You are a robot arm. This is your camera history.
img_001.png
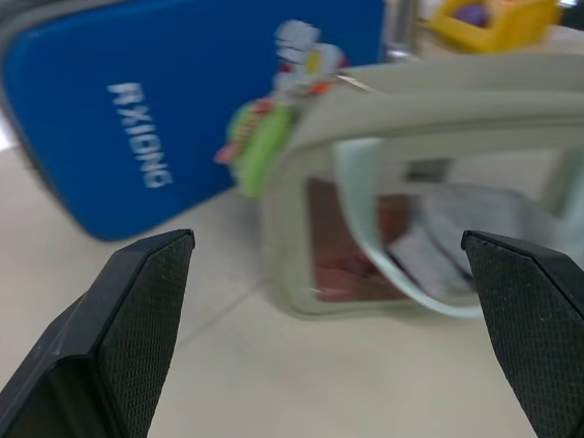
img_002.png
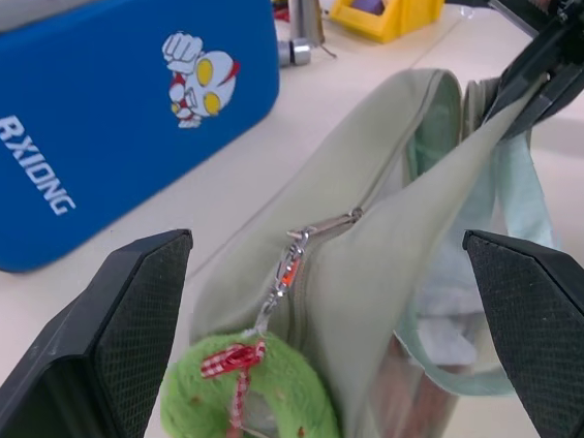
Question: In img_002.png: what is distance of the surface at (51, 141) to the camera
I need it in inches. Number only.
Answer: 12.5

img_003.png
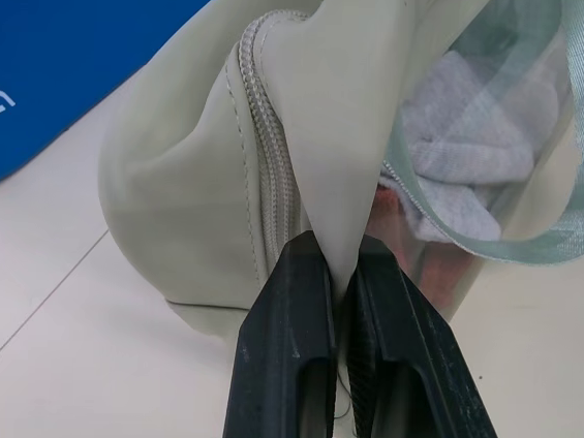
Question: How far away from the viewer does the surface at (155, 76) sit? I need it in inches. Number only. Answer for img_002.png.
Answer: 14.2

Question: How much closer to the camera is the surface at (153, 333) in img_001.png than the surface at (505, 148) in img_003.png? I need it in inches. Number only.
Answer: 4.7

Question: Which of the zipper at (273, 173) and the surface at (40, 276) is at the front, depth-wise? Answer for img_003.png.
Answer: zipper at (273, 173)

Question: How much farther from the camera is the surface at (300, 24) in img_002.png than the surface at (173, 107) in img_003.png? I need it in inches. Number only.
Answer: 20.7

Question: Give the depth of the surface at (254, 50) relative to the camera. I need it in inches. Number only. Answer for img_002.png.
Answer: 17.3

